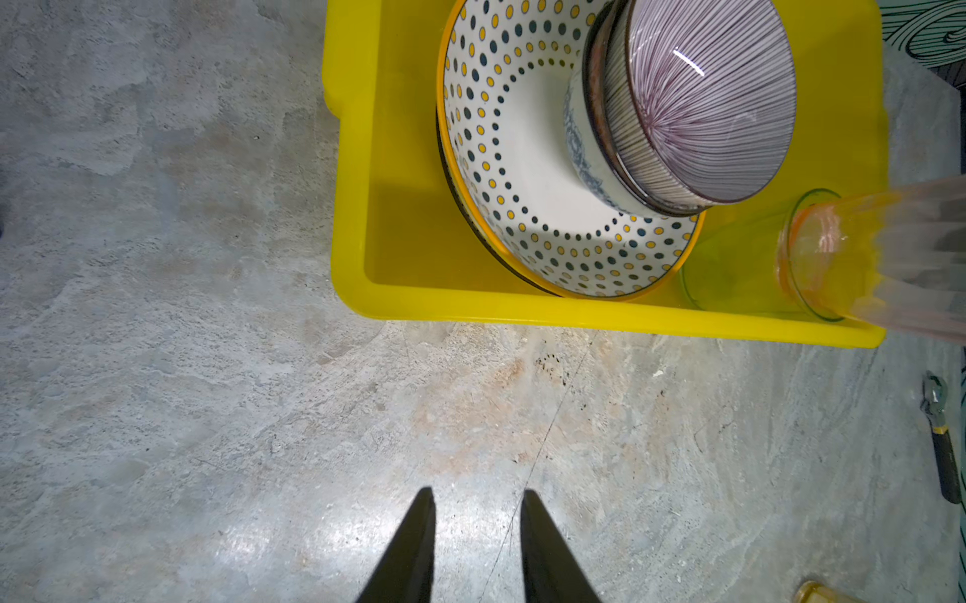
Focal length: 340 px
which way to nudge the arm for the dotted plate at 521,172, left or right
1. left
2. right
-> 2
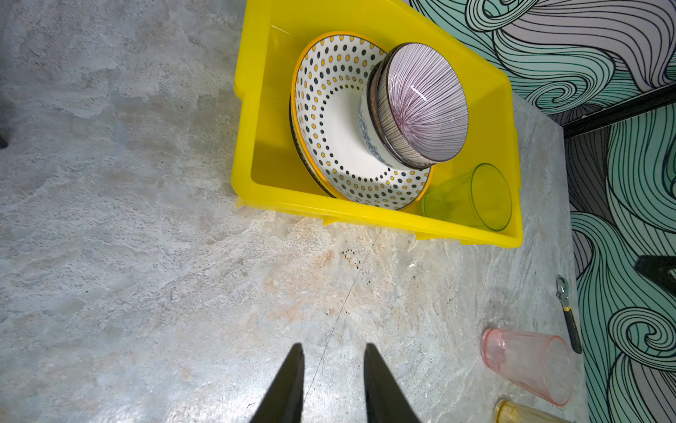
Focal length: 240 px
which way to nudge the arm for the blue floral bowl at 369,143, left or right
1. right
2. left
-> 1
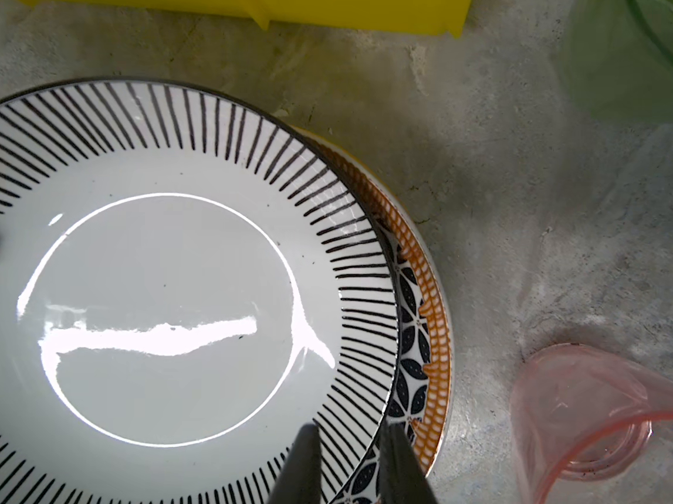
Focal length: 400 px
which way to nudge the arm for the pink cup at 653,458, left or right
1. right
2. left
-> 1
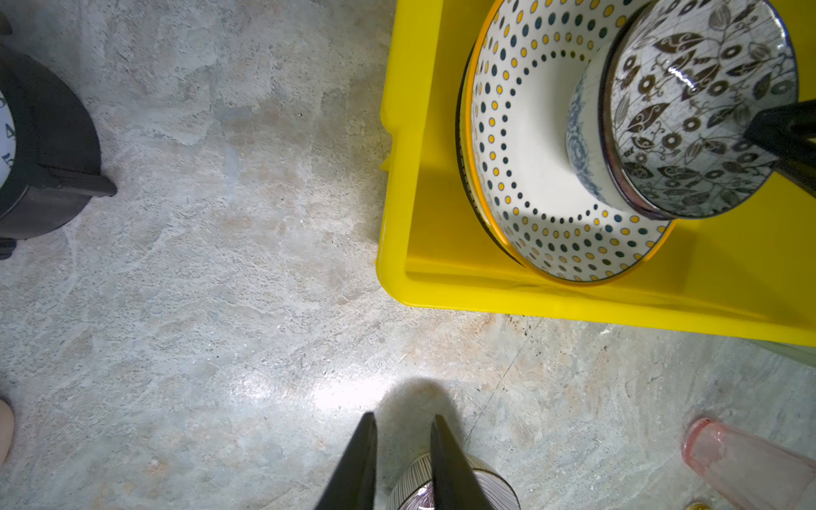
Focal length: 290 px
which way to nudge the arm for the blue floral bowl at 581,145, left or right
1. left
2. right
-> 2
